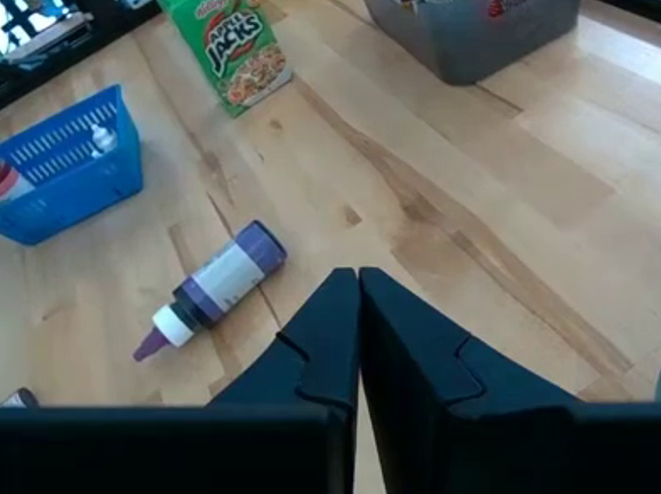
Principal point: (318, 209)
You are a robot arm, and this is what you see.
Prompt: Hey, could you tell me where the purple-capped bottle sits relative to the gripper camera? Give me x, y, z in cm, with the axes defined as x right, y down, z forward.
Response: -4.3, 3.2, 36.2

